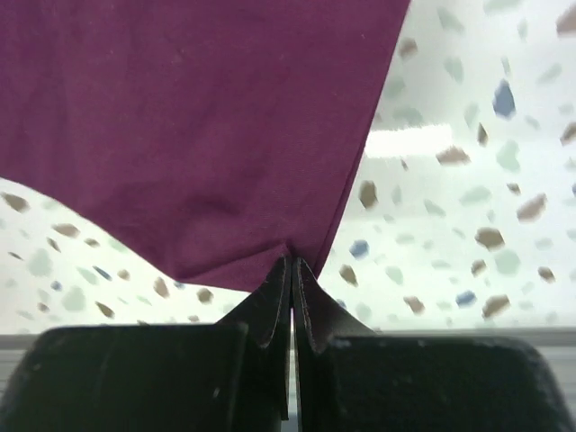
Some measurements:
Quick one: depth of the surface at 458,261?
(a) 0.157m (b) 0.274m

b

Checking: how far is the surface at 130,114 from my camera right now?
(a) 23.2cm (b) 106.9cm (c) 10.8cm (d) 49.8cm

a

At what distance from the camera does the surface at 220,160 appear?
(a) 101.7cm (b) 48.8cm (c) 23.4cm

c

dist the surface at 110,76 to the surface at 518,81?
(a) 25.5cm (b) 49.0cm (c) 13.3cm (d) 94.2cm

a

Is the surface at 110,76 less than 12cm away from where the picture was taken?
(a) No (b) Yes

a

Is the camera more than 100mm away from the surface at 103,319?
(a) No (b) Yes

b

